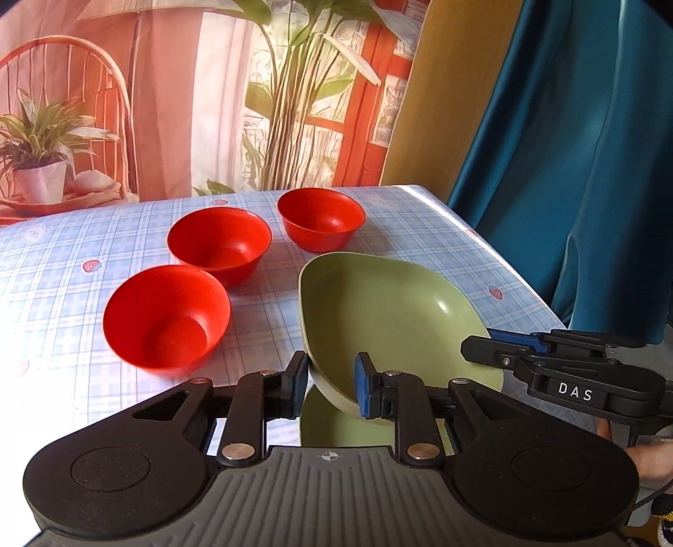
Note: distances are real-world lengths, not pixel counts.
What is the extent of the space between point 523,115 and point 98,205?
0.888 metres

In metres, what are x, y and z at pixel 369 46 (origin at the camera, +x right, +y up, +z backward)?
(0.069, 0.401, -0.428)

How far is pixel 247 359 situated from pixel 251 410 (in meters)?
0.197

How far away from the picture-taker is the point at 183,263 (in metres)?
0.272

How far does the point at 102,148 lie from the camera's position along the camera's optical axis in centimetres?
40.2

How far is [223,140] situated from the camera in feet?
1.597

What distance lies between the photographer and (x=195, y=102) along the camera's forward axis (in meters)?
0.421

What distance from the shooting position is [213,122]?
1.505ft

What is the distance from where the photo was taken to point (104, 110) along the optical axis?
0.359 m

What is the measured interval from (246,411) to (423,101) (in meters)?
0.626

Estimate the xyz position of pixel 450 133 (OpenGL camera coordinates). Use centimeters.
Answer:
(26.2, 31.9, -59.7)

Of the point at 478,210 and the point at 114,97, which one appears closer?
the point at 114,97

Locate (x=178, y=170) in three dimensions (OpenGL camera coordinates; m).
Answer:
(-0.273, 0.198, -0.498)

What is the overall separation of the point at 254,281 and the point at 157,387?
0.155 m

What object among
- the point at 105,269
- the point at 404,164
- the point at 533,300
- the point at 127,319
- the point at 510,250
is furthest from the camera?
the point at 404,164

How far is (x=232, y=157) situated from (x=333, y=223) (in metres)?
0.243

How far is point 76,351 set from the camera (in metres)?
0.219

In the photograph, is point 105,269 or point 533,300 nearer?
point 105,269

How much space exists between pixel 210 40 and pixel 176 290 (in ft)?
1.272

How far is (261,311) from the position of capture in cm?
30.4

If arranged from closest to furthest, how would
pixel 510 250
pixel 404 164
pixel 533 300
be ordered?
pixel 533 300 → pixel 510 250 → pixel 404 164

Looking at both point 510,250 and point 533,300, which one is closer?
point 533,300

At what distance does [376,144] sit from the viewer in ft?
1.850
